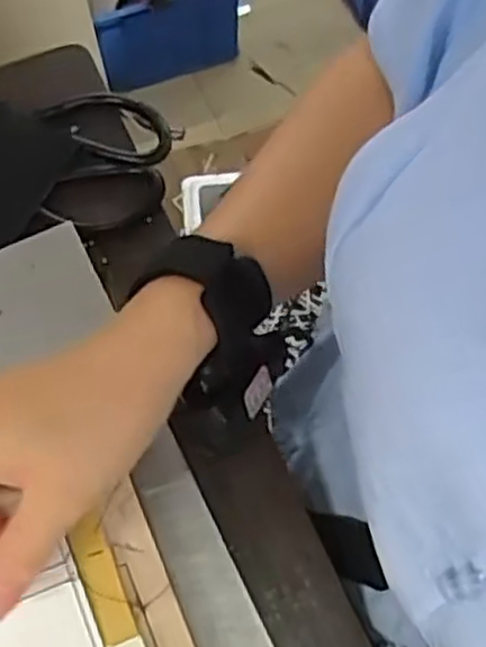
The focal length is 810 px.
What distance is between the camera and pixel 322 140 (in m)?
0.379

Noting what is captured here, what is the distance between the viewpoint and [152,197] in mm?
493

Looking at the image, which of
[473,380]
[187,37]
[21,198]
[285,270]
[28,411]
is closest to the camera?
[473,380]

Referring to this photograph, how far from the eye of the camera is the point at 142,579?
358mm

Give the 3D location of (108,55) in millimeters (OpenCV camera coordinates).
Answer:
(-276, -549, 1658)

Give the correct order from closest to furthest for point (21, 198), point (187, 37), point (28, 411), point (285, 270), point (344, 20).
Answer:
point (28, 411)
point (285, 270)
point (21, 198)
point (187, 37)
point (344, 20)

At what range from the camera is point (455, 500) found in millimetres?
277

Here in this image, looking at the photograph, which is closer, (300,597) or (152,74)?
(300,597)

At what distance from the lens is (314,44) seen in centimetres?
194.6

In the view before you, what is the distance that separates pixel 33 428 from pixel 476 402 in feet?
0.525

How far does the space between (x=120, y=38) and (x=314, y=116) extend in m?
1.372

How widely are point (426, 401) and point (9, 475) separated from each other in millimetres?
157

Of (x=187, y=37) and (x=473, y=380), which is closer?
(x=473, y=380)

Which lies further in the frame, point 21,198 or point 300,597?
point 21,198

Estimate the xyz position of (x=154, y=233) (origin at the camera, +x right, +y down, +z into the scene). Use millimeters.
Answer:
(-53, -54, 486)

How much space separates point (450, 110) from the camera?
0.888ft

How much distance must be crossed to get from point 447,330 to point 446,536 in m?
0.074

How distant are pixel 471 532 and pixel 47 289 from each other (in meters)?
0.263

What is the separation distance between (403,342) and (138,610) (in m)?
0.172

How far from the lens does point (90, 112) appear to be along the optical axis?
20.42 inches

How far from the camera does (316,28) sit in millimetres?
1970

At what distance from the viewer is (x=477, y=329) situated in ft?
0.858

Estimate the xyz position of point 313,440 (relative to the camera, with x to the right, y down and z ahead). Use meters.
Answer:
(0.041, 0.069, 0.476)
